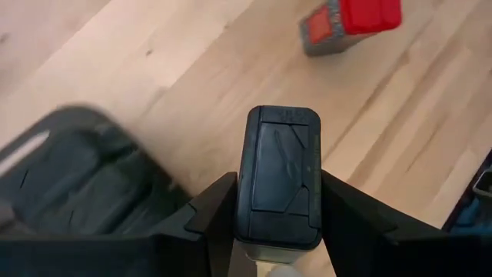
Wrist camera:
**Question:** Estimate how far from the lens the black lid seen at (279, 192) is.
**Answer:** The depth is 3.4 in.

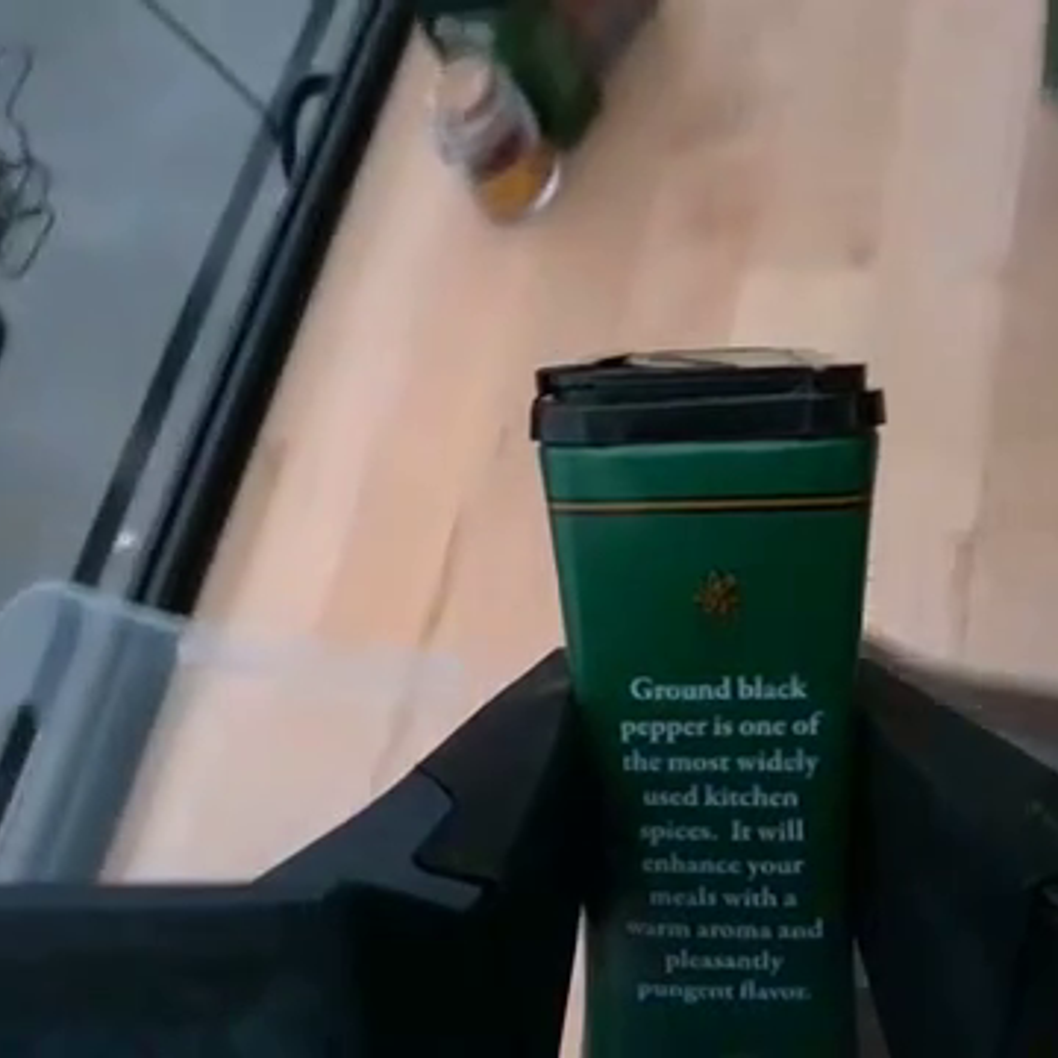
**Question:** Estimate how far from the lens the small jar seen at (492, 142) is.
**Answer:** The depth is 14.9 in.

